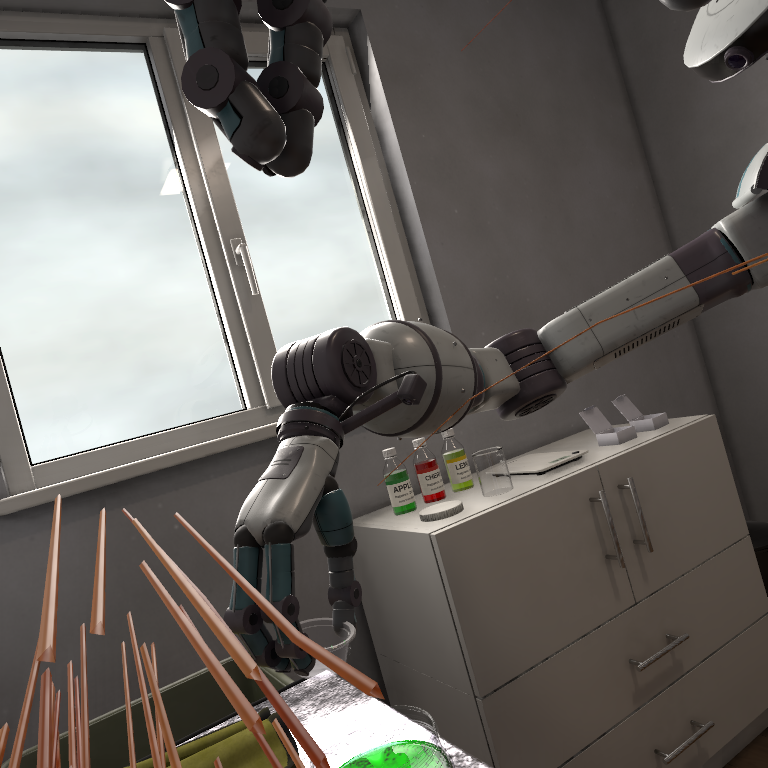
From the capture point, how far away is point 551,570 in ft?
4.37

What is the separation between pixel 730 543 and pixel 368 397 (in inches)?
53.40

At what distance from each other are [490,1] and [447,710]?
2.07 meters

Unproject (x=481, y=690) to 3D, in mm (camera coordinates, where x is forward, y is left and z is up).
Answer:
(1211, -182, -572)

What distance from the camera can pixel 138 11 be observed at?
1.60 metres

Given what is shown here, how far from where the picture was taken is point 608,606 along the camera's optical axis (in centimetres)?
139.1

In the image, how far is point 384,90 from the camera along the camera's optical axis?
184.9cm

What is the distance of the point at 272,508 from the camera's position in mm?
518

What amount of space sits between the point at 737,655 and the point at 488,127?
5.285ft

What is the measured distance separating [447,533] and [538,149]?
4.666 feet

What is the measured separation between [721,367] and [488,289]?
99.5 cm

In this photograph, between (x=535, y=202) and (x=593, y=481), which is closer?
(x=593, y=481)

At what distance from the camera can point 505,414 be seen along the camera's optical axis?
3.218 ft

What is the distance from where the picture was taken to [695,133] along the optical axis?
7.202ft

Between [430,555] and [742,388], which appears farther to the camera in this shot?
[742,388]

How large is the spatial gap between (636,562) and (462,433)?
56.0 cm

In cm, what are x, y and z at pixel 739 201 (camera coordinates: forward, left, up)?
(90.2, -49.4, 25.4)

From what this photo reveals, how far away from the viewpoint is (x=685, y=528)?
154.2 cm

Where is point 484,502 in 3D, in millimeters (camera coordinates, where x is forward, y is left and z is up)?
(1364, -211, -249)

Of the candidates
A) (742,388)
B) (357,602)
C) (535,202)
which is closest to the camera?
(357,602)

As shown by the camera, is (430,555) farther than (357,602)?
Yes

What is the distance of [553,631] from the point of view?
131.1 centimetres

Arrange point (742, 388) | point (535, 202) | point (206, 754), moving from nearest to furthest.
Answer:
point (206, 754) < point (535, 202) < point (742, 388)
